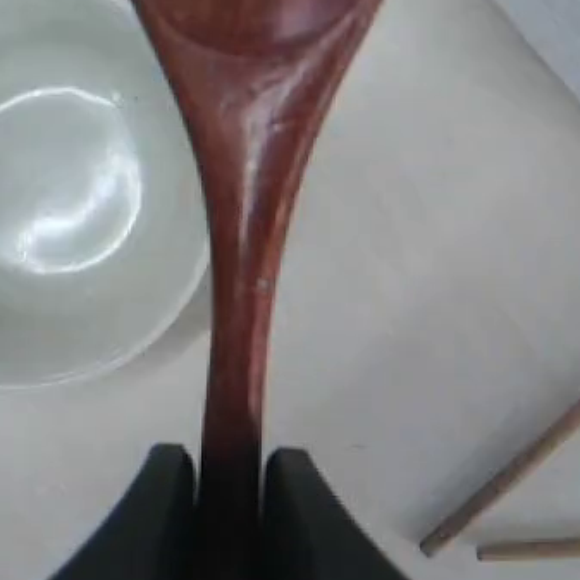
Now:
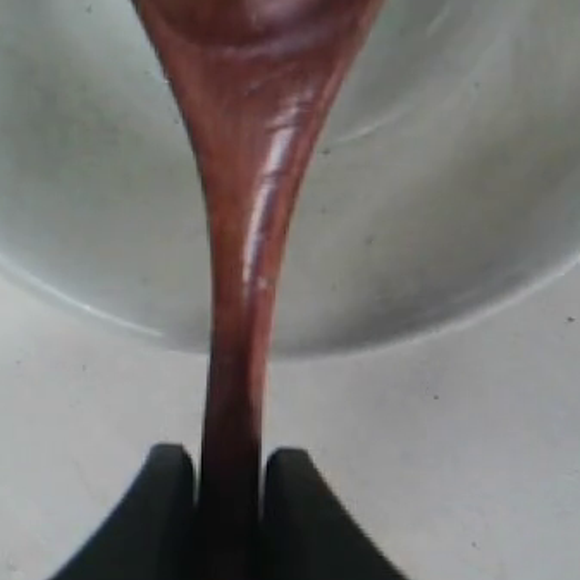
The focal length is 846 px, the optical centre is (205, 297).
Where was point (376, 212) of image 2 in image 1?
[105, 323]
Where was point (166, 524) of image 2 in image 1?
on the gripper
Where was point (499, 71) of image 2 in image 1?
[161, 250]
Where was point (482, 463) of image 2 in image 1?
hidden
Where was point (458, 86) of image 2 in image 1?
[147, 262]
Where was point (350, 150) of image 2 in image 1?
[100, 301]
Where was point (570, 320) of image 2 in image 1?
hidden
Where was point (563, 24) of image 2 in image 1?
[178, 223]
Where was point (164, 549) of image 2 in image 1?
on the gripper
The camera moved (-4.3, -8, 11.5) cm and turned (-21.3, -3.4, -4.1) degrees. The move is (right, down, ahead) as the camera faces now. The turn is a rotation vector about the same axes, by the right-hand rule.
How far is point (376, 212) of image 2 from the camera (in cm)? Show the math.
Same point in image 1: (105, 323)
Lens distortion: small
Corrected for the turn = (105, 323) rotated by (21.3, 3.4, 4.1) degrees = (162, -8)
Shift in y = -8 - 212 = -220 px
Pixels from centre = -8 - 297 = -305 px
Depth = (focal length * move down - pixels from centre * move ahead) / shift = (846 * (-8) - (-305) * 11.5) / (-220) = (-6768 - (-3507.5)) / (-220) = -3260.5 / (-220) = 14.8 cm
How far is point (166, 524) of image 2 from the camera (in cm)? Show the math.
Same point in image 1: it moves with the camera, so can't triangulate
Depth by eye: about 9.2 cm
